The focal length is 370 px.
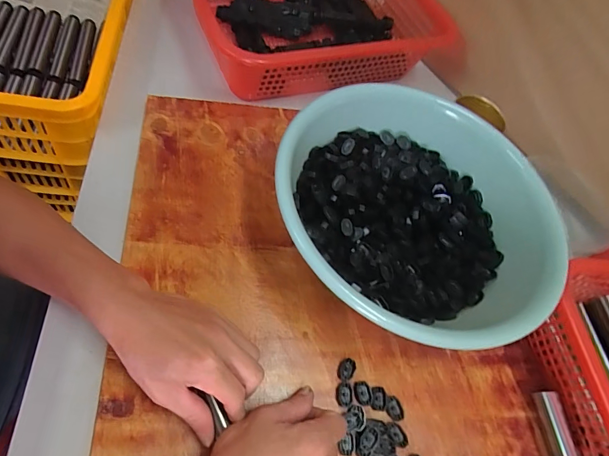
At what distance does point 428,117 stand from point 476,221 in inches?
5.44

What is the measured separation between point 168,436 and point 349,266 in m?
0.235

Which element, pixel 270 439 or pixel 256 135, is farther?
pixel 256 135

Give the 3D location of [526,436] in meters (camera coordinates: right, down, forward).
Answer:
(0.218, 0.209, 0.419)

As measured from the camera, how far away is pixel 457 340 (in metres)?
0.339

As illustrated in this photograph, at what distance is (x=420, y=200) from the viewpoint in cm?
47.5

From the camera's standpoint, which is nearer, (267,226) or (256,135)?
(267,226)

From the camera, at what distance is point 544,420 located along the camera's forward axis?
42.4 centimetres

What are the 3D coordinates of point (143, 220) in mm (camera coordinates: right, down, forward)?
(-184, -8, 404)

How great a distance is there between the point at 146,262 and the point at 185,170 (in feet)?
0.424

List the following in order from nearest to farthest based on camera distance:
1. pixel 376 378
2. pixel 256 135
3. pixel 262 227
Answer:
pixel 376 378 → pixel 262 227 → pixel 256 135

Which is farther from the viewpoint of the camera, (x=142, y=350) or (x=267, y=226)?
(x=267, y=226)

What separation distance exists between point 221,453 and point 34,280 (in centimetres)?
21.5

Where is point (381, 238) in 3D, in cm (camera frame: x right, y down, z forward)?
(8.9, 1.2, 46.6)

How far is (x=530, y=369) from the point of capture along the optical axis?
1.498 ft

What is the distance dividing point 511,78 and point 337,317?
0.511 metres

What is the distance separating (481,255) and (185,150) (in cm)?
37.0

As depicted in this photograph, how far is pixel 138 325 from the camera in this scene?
0.292 metres

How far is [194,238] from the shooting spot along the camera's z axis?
0.409m

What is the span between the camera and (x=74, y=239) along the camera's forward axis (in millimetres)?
318

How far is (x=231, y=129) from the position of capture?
495mm

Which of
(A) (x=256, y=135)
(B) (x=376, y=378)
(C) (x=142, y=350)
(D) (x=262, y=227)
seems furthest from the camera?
(A) (x=256, y=135)

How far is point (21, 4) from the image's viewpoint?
57.9 cm
